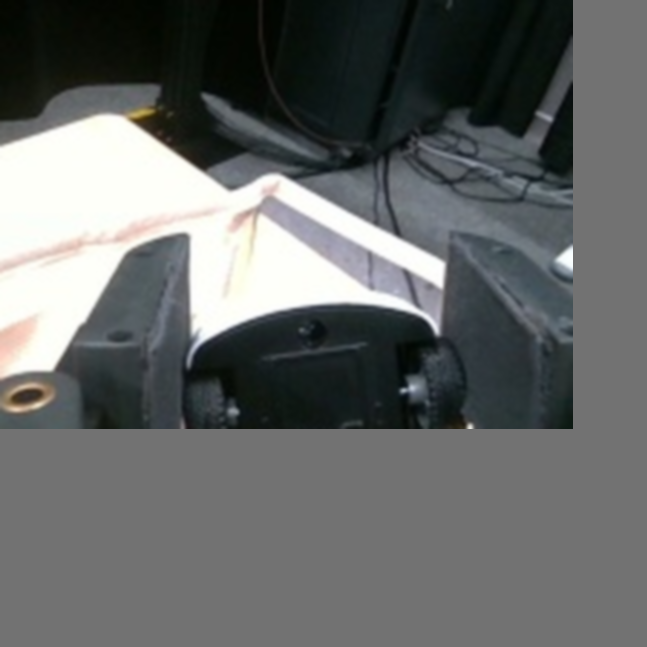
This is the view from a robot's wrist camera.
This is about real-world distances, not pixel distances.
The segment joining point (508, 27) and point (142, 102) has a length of 1.11 m.
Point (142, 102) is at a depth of 1.75 m.
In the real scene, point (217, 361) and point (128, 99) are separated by 1.75 m, point to point.
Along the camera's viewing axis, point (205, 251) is 0.29 m out.
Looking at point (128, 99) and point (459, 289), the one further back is point (128, 99).
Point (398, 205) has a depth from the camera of 1.68 m.
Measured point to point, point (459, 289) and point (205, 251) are 0.20 m apart.
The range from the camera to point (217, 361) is 0.09 m.
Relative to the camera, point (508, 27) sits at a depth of 1.91 m.
